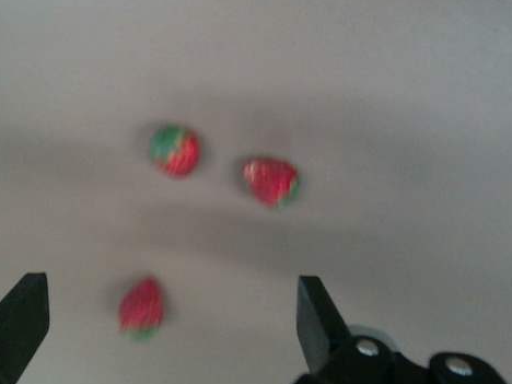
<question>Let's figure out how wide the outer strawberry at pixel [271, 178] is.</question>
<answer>Just about 1.2 inches.</answer>
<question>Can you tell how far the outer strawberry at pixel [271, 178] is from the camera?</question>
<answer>It's 10.4 inches away.</answer>
